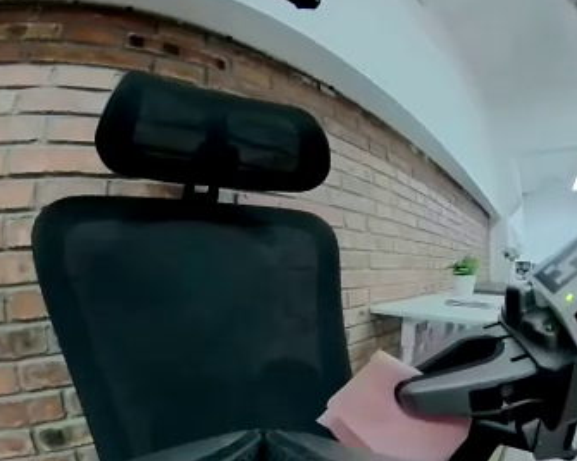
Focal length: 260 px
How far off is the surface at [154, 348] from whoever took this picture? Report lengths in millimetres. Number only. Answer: 283
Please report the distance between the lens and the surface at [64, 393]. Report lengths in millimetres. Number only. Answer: 278
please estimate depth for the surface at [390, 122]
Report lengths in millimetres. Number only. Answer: 1048
